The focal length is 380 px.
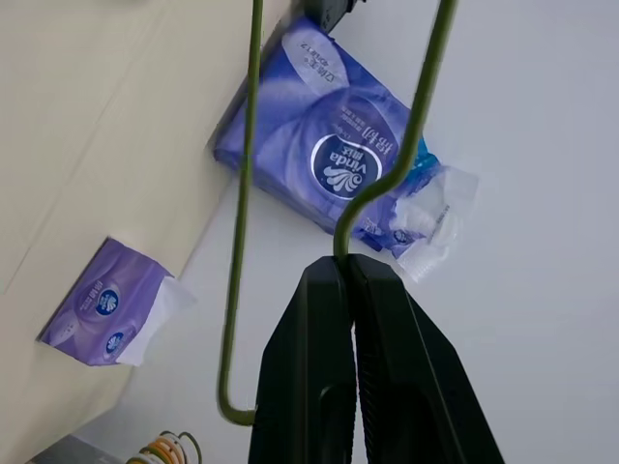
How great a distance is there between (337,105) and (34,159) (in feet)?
1.425

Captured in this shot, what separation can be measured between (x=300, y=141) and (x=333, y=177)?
7.7 cm

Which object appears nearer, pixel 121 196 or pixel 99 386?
pixel 121 196

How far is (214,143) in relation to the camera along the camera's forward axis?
553 millimetres

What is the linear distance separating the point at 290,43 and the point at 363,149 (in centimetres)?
19.2

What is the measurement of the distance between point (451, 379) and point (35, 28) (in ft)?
0.858

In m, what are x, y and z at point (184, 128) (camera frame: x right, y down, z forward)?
(-0.143, -0.122, 0.443)

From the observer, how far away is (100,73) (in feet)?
0.886

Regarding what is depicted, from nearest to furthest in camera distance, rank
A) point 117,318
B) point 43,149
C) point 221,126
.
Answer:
point 43,149 → point 117,318 → point 221,126

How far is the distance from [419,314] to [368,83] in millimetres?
604

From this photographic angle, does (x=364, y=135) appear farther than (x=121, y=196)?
Yes

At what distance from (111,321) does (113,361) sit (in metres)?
0.048

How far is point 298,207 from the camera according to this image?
618 millimetres

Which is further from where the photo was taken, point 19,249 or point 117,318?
point 117,318

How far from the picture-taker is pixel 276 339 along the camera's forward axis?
6.9cm

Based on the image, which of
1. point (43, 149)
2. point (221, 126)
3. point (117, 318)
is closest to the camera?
point (43, 149)

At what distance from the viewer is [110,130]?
1.033 ft

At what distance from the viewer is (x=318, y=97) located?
575 mm

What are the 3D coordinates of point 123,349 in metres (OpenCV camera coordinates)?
(-0.194, 0.123, 0.399)

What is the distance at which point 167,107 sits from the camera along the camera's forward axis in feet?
1.262

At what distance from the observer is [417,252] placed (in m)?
0.696

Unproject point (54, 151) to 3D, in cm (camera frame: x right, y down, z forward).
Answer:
(-17.8, -5.7, 26.5)

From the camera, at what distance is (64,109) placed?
25.5cm
